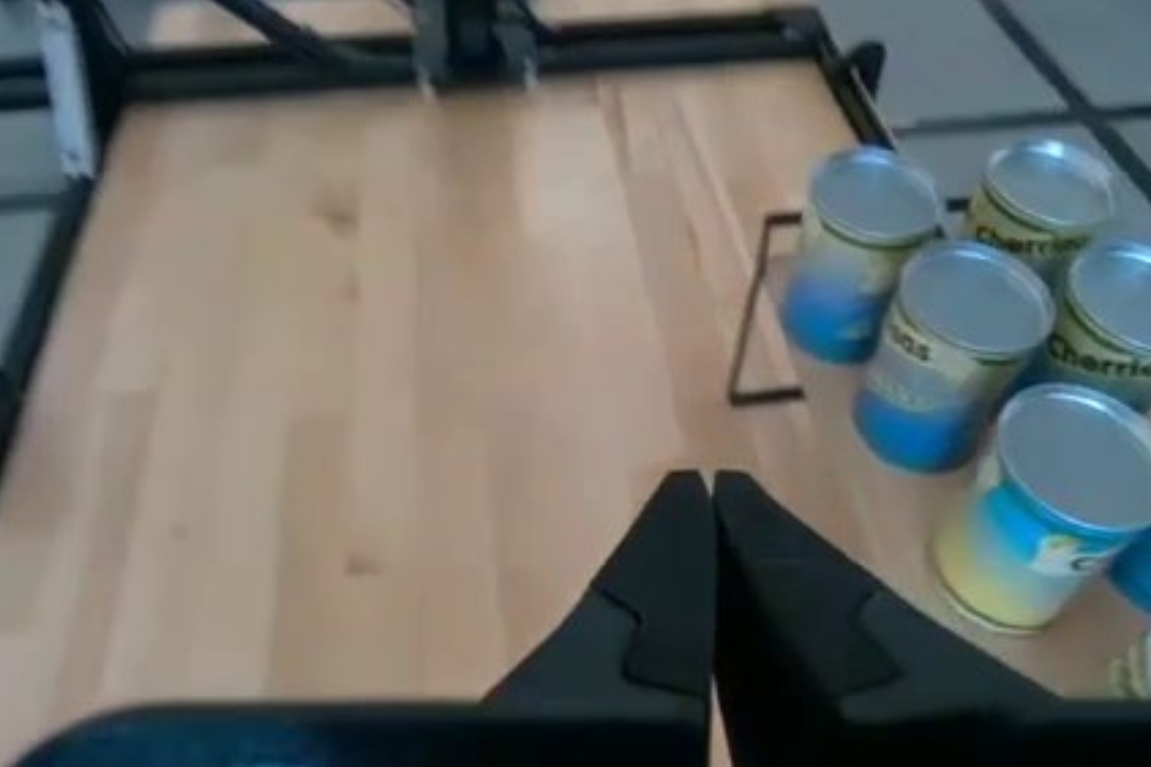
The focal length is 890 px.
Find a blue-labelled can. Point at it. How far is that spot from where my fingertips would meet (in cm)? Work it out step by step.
Where the fingertips would meet: pixel (712, 507), depth ~ 10.9 cm
Blue-labelled can: pixel (874, 216), depth ~ 42.5 cm
Ahead = object depth - fingertip depth = 42.5 - 10.9 = 31.6 cm
Right of the fingertips ~ 10.8 cm
Down from the fingertips ~ -8.5 cm
Straight-line distance = sqrt(ahead**2 + right**2 + down**2) = sqrt(31.6**2 + 10.8**2 + (-8.5)**2) = 34.5 cm
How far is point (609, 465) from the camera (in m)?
0.61
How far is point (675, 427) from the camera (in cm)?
63.4
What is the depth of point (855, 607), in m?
0.07
